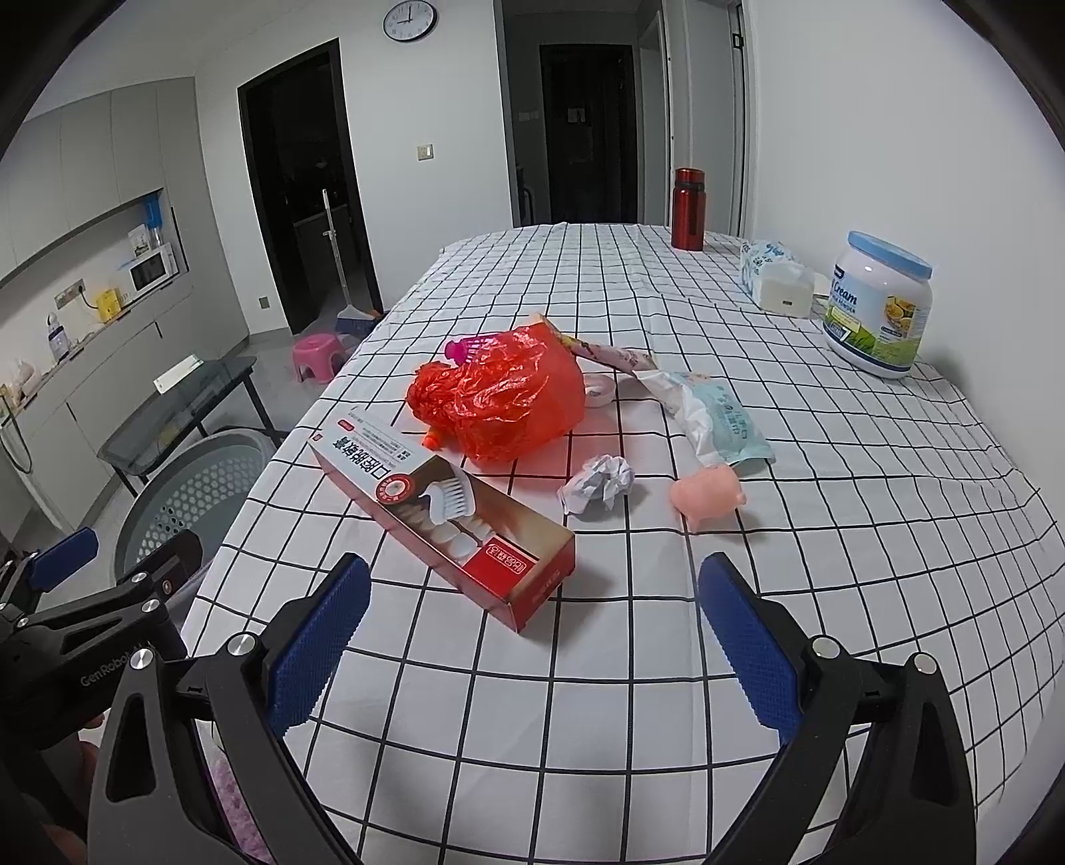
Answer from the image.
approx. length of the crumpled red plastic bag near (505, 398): 12 centimetres.
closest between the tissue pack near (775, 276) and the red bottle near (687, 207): The tissue pack.
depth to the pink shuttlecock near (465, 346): 30 centimetres.
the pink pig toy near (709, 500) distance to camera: 22 centimetres.
